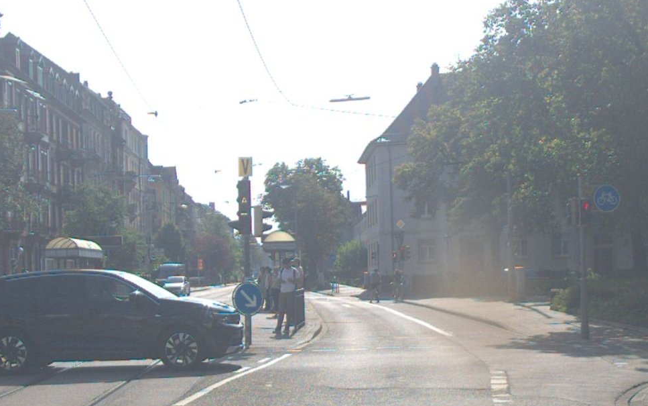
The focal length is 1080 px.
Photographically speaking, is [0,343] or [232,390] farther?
[0,343]

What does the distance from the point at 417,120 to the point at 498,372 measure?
2283 inches

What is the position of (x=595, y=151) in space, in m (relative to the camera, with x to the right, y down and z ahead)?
(7.48, -1.36, 29.79)

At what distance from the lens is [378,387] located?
14.2 metres

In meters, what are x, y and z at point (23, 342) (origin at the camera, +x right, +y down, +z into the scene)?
(-4.74, 2.10, 17.12)

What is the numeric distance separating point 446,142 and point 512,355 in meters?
58.6

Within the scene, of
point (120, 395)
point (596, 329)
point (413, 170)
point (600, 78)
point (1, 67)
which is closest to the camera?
point (120, 395)

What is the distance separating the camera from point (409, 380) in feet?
48.4

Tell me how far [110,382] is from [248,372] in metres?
2.13

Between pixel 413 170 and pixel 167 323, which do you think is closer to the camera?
pixel 167 323

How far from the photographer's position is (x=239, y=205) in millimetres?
22487

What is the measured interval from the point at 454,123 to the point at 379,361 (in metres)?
50.8

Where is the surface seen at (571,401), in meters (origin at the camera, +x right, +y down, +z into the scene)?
(2.86, 2.18, 12.35)

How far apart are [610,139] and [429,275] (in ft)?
158

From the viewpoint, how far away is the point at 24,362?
17.3 metres

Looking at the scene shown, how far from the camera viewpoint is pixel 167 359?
56.1ft

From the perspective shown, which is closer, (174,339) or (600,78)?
(174,339)

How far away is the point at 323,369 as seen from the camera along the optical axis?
1665 centimetres

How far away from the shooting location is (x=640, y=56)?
26933mm

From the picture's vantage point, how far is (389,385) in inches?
564

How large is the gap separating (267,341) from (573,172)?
11.9 metres

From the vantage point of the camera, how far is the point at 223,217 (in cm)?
2253

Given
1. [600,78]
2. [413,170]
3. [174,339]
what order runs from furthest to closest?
[413,170], [600,78], [174,339]
